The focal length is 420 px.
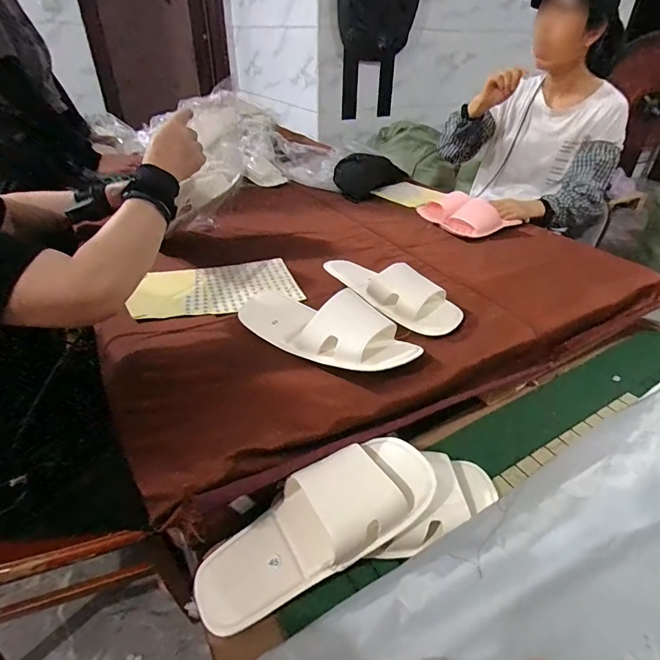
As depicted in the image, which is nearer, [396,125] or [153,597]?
[153,597]

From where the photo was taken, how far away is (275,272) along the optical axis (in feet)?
2.57

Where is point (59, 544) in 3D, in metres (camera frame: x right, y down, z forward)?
(-0.469, 0.372, 0.724)

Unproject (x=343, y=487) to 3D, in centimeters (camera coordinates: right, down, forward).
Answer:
(1.4, 16.6, 43.9)

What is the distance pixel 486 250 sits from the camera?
88.3 cm

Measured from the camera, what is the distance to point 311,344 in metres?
0.56

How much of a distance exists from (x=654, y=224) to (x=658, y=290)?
6.544 feet

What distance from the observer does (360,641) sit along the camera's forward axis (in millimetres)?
400

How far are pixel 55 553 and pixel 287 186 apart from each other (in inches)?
40.74

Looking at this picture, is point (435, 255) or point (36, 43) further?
point (36, 43)

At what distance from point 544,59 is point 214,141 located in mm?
967

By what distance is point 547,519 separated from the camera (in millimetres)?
491

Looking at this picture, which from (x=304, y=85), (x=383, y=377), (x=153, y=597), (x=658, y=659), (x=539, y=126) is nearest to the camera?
(x=658, y=659)

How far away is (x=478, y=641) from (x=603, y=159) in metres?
1.21

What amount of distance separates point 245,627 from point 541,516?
0.35 m

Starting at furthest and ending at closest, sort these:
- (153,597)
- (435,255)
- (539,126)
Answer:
(539,126) → (153,597) → (435,255)

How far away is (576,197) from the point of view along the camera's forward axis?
110.9cm

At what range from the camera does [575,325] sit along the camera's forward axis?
69.5 cm

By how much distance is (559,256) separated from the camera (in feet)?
2.87

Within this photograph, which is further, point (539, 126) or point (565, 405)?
point (539, 126)

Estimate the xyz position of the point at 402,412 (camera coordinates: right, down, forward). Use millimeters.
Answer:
(95, 108, 549)

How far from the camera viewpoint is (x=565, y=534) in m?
0.48

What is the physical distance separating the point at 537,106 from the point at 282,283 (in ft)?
3.26
